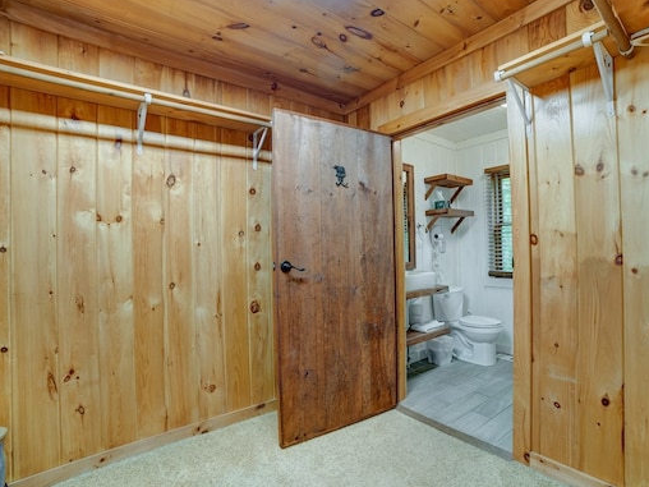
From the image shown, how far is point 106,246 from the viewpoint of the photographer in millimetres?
1935

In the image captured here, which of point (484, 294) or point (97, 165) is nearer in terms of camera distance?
point (97, 165)

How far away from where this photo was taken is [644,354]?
1.33 metres

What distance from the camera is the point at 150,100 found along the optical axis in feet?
5.91

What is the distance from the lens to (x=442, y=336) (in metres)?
3.33

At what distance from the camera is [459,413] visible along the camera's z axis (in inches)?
90.5

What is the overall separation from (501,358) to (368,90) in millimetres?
2870

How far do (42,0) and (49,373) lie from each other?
1.78 metres

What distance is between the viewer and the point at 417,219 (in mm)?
3577

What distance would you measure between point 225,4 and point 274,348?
205cm

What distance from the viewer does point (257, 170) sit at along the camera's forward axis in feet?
7.90

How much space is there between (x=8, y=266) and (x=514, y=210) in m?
2.50

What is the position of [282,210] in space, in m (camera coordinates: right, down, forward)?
(-0.23, -0.19, 2.00)

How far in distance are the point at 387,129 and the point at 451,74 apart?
0.56 m

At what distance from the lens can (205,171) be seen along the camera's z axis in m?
2.23

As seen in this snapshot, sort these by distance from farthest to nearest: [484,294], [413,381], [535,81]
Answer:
1. [484,294]
2. [413,381]
3. [535,81]

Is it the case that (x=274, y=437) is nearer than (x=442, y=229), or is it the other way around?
(x=274, y=437)

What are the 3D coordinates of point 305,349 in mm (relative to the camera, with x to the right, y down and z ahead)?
(-104, 639, 2082)

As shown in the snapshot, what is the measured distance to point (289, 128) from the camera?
2026 millimetres

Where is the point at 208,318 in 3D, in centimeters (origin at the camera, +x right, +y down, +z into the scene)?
(-72, 48, 222)

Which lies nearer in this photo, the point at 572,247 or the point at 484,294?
the point at 572,247

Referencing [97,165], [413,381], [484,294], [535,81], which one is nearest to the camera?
[535,81]

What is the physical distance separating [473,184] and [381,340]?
7.82 feet
